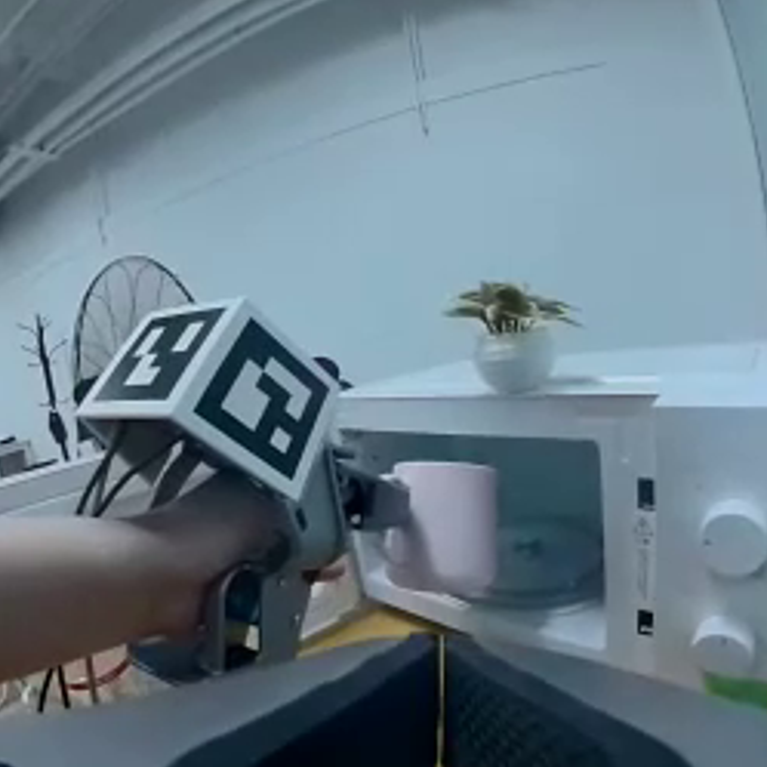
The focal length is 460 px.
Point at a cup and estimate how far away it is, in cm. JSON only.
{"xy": [448, 546], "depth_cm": 29.9}
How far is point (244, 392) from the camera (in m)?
0.175
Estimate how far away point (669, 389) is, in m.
0.275
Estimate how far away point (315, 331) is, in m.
2.355
